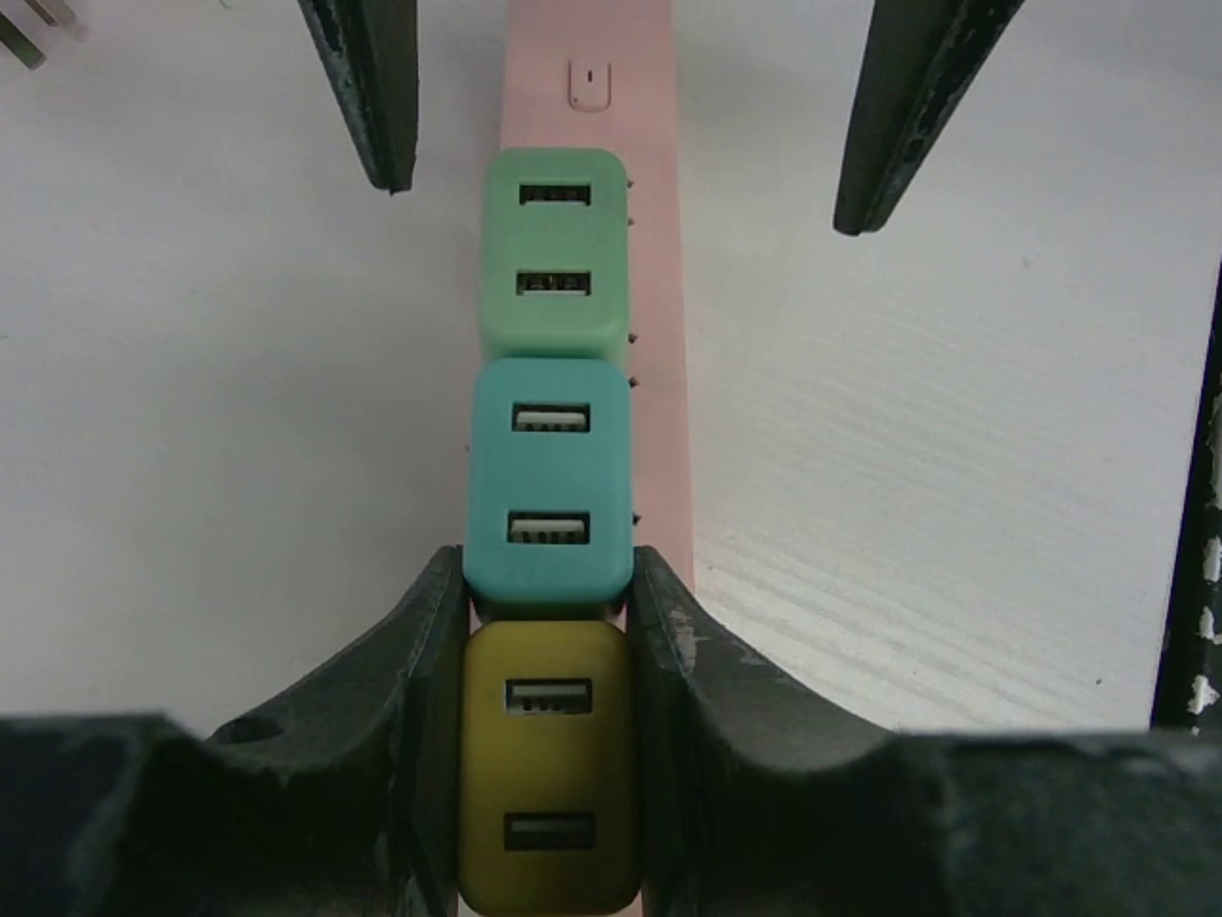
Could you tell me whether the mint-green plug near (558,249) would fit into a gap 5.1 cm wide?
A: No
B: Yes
B
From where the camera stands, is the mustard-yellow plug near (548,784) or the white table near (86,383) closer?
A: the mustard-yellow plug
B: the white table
A
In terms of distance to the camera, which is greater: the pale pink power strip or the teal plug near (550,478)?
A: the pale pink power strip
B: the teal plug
A
